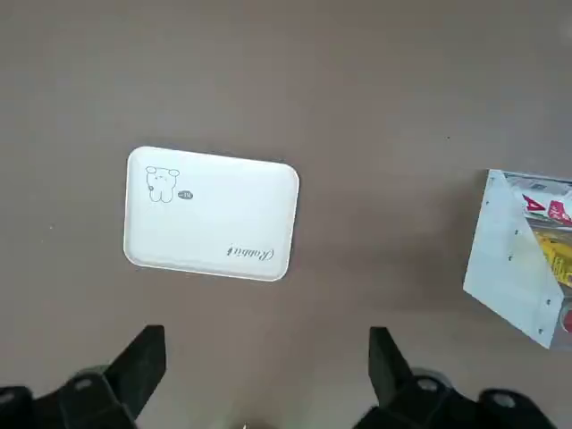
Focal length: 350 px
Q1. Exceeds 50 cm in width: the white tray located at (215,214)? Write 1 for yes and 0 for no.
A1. 0

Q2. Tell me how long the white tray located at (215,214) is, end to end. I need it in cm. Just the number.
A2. 31.0

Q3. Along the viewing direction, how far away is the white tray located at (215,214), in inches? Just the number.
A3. 25.3

